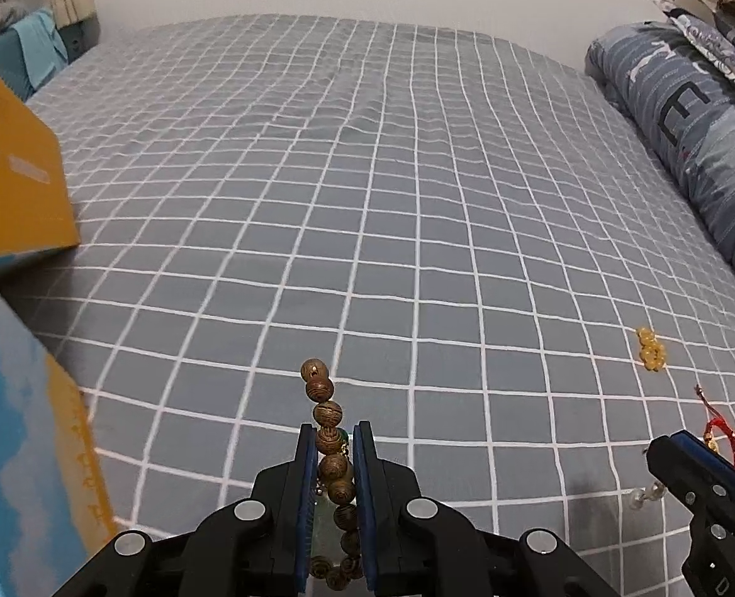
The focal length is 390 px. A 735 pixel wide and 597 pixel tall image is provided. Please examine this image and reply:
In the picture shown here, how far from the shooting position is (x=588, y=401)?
240 mm

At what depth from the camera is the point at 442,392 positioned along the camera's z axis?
0.233 meters

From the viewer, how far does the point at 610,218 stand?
1.433 ft

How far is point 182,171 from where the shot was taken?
38.3 cm

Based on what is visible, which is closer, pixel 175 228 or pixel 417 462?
pixel 417 462

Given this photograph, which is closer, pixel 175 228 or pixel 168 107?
pixel 175 228

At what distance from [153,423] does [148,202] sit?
0.245 metres

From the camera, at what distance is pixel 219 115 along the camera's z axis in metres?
0.495

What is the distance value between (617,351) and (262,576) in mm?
321

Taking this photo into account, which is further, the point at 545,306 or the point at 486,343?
the point at 545,306

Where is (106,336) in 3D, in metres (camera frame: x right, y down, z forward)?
(-0.182, 0.022, 0.226)

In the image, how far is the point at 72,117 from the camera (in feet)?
1.676

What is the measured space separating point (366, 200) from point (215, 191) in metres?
0.150

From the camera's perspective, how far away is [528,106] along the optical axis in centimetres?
64.6

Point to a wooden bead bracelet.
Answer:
(330, 468)

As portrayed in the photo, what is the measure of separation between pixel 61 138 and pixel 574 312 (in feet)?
2.488

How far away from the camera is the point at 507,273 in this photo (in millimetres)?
320

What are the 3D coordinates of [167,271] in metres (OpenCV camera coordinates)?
(-0.155, -0.025, 0.275)
